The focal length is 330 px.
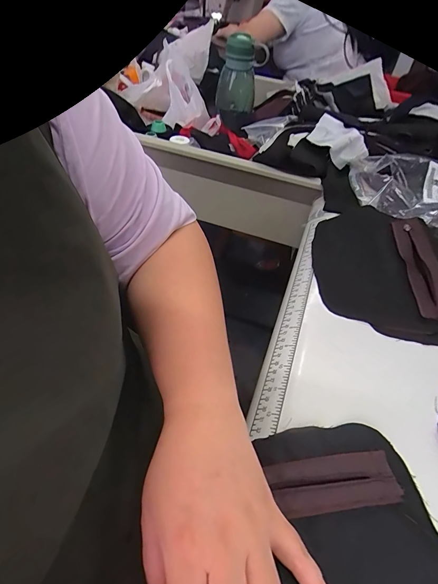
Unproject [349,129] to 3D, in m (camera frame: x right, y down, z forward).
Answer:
(0.221, -0.276, 0.563)

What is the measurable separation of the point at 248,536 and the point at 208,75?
106.8 cm

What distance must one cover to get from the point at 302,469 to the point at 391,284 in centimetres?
24.5

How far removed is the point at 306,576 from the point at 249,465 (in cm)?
6.6

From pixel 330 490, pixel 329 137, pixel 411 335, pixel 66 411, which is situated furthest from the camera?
pixel 329 137

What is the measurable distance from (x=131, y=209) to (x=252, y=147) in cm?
47.4

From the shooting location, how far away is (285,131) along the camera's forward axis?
0.599 metres

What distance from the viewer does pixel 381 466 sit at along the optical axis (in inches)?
9.68

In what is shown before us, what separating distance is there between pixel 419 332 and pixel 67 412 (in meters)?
0.335

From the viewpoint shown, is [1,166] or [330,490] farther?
[330,490]

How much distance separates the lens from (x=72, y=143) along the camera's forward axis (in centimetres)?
21.9

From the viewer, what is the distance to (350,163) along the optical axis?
57.9cm

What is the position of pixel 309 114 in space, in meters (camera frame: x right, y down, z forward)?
(0.175, -0.343, 0.641)

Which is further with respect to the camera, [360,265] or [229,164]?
[229,164]

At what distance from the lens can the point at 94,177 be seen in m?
0.239

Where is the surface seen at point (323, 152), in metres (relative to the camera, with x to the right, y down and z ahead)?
(0.183, -0.245, 0.583)

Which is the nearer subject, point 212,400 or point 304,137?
point 212,400

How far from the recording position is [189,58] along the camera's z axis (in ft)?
2.749

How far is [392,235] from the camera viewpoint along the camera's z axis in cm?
44.7

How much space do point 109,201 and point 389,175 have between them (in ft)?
1.435

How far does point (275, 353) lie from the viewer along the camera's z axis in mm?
338

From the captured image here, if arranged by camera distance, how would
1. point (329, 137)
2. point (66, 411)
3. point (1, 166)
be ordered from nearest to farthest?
1. point (1, 166)
2. point (66, 411)
3. point (329, 137)

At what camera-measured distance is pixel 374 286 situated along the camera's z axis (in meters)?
0.404
